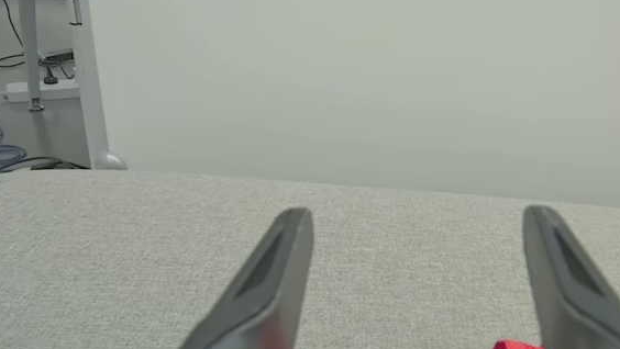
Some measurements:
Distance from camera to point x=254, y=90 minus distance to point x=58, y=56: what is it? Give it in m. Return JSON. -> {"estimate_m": -1.294}
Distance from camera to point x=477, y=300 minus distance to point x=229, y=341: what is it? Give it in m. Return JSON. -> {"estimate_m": 0.258}
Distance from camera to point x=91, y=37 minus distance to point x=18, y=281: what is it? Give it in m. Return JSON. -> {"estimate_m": 0.384}
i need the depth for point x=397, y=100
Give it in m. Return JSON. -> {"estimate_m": 0.696}
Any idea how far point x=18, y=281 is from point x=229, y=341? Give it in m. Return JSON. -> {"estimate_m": 0.333}
